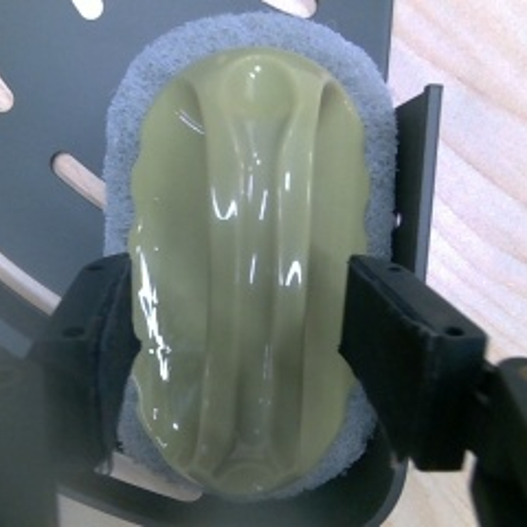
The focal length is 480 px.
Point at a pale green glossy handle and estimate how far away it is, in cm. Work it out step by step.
Position in the image: (251, 178)
Edge pixels: (238, 495), (255, 50)
Apparent size = √((255 − 238)² + (495 − 50)²) = 445 px
Real size ≈ 9.1 cm
Distance = focal length × real size ÷ apparent size = 480 × 9.1 ÷ 445 = 9.8 cm
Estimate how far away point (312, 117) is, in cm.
9.5
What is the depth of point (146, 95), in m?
0.114
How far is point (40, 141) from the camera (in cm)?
15.4
